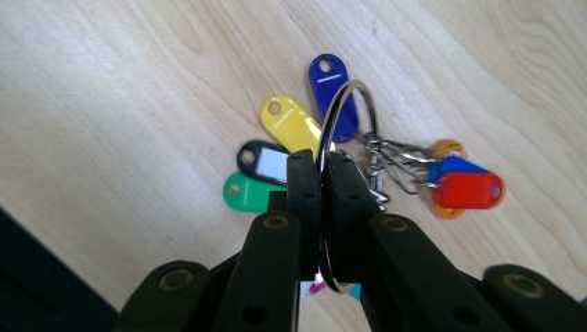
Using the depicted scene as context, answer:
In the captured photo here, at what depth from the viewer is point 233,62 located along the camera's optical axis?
0.157 metres

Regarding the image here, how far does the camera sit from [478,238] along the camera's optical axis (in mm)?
191

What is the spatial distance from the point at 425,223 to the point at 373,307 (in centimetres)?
13.0

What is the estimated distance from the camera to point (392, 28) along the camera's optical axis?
0.532 ft

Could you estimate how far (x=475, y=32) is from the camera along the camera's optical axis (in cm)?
16.7

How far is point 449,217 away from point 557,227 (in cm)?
8.4

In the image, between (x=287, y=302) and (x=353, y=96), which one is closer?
(x=287, y=302)

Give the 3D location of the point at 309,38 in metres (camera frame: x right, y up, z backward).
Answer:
(0.009, 0.068, -0.159)

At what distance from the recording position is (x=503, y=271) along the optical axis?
2.31 inches

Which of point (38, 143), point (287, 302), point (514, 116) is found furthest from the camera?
point (514, 116)

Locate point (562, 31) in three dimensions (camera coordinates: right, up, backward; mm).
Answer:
(155, 77, -172)

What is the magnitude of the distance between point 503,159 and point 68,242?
0.258 meters

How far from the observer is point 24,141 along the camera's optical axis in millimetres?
154

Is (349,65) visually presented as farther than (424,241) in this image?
Yes

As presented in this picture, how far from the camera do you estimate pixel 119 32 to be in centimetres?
15.0

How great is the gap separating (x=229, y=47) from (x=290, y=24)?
3.4cm

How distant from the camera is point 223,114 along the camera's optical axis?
0.530 ft
